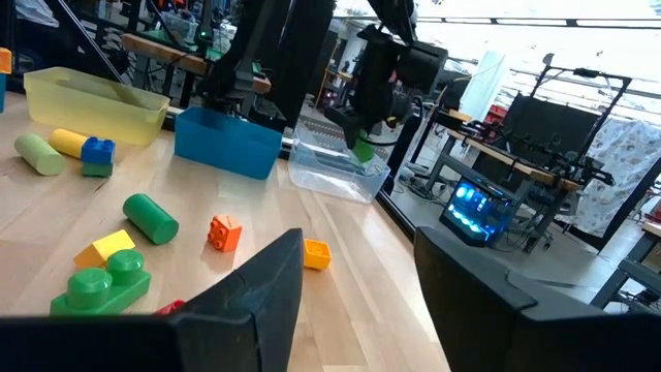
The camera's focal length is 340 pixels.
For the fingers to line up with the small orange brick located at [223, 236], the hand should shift 12.3 centimeters left.
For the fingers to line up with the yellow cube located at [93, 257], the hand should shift 20.1 centimeters left.
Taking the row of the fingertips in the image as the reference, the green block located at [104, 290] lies below it.
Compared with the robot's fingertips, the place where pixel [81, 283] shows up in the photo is lower.
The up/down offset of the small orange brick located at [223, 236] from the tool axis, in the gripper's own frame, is 12.9 centimeters down.
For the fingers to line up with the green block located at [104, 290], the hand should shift 17.1 centimeters left.
